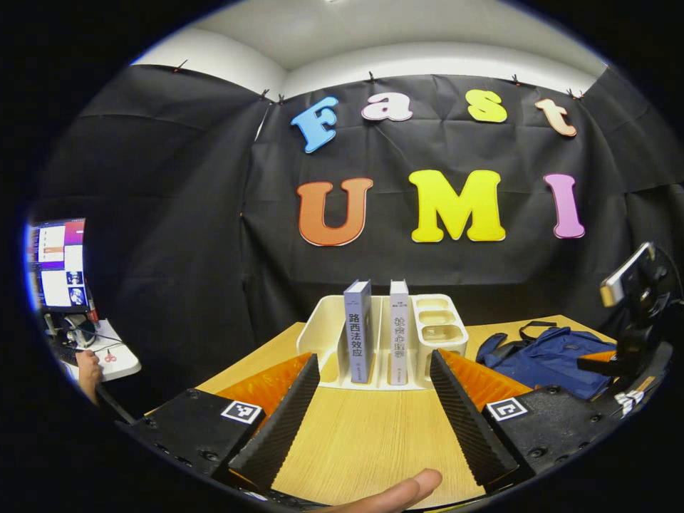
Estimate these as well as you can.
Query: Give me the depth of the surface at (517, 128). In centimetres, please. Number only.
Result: 55.0
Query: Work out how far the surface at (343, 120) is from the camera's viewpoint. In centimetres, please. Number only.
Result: 78.5
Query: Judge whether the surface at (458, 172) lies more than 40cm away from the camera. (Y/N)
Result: Y
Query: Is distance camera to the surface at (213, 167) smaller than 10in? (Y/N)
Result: N
